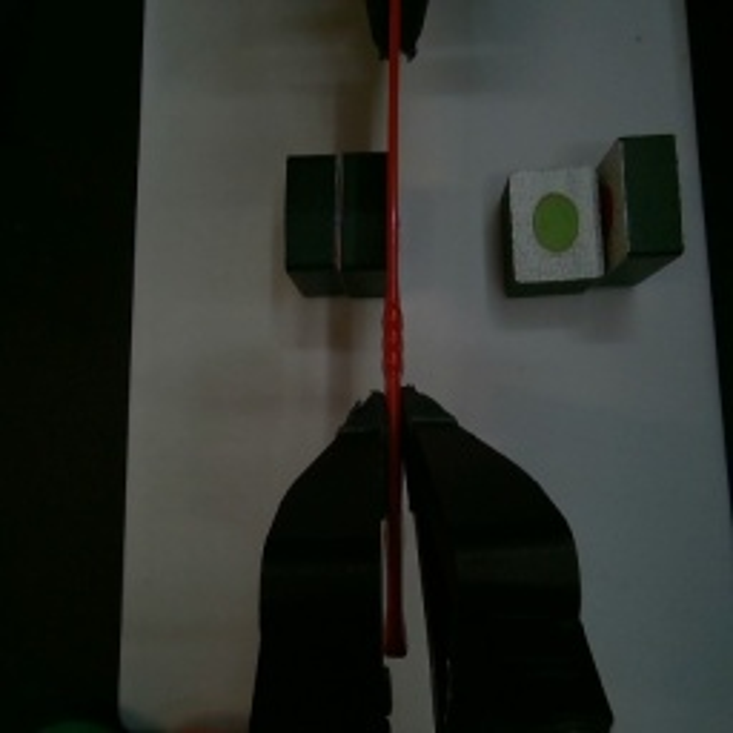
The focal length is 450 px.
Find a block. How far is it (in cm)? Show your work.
Position in the image: (554, 244)
Endpoints: (504, 235), (599, 228)
Apparent size = √((599 − 504)² + (235 − 228)²) = 95 px
Real size ≈ 3.9 cm
Distance = focal length × real size ÷ apparent size = 450 × 3.9 ÷ 95 = 18.5 cm
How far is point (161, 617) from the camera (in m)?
0.21
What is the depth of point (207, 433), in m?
0.22
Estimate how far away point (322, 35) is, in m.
0.23
